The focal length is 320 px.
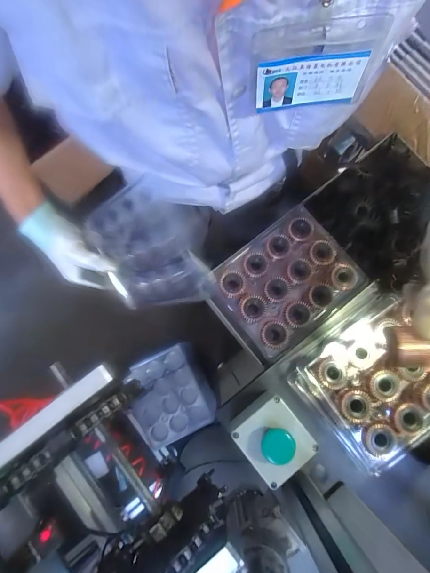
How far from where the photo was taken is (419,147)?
0.564 metres

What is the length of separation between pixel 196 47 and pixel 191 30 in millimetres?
14

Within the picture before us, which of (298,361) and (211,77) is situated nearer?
(211,77)

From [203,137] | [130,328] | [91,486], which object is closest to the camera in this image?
[203,137]

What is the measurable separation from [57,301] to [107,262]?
1184 millimetres

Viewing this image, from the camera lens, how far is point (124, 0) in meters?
0.205

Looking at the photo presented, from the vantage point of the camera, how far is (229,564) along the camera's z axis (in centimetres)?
38.8

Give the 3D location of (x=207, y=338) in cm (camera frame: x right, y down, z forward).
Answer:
(-3.4, 24.5, 152.3)

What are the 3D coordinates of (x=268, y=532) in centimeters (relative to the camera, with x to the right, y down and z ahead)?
(8.7, 40.0, 52.5)

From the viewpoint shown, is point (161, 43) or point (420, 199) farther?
point (420, 199)

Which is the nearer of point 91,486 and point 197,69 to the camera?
point 197,69

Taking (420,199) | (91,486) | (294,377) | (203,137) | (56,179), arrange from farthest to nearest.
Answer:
(56,179), (91,486), (420,199), (294,377), (203,137)

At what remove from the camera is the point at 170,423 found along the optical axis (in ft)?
2.446

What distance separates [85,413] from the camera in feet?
1.323

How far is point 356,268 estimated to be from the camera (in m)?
0.489

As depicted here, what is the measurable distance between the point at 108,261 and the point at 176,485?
0.927 meters

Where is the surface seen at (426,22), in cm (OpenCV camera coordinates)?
(17.2, -21.5, 26.4)

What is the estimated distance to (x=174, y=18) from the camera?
218 millimetres

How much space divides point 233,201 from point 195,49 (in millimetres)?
285

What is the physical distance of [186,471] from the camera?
3.571 feet

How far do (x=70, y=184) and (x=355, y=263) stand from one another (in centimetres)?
67.4

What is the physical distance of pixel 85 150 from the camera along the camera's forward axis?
0.788 metres

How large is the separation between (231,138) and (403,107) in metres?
0.378
